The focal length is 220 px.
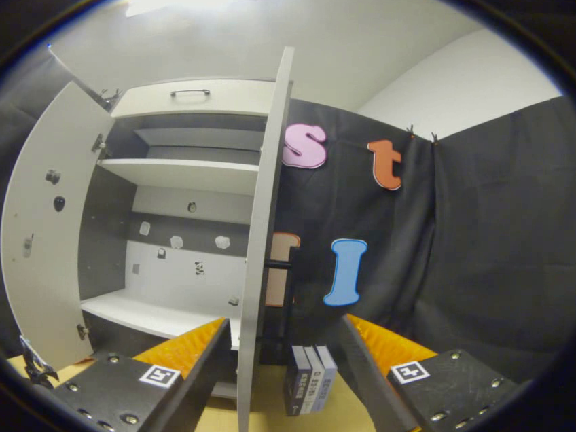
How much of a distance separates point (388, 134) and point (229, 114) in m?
0.758

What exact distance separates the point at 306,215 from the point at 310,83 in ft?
4.951

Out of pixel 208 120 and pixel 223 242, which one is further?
pixel 223 242

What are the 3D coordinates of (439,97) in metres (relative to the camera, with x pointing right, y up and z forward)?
(0.904, 0.824, 0.874)

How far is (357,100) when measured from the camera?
1690 mm

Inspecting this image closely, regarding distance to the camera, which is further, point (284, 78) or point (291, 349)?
point (291, 349)

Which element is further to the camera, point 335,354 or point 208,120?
point 335,354

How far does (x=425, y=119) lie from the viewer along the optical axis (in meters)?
0.995

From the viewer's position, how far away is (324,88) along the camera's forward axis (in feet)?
5.230

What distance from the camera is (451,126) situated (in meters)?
0.809

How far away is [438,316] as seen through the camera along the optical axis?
0.631m

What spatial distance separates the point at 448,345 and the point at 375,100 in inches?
78.77

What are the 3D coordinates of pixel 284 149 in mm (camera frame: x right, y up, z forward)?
(-11, 297, 809)

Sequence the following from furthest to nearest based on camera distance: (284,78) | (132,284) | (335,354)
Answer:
1. (335,354)
2. (132,284)
3. (284,78)

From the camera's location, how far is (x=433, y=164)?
2.761ft

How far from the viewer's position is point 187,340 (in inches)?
3.96

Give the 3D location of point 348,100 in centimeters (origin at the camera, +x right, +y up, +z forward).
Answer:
(57.2, 123.7, 172.4)

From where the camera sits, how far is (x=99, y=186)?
45.0 cm

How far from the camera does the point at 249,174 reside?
503 millimetres

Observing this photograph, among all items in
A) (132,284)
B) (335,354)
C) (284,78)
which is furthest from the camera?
(335,354)

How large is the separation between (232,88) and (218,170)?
0.266 meters

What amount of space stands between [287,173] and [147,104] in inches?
22.16

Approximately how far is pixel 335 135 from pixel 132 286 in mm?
1066
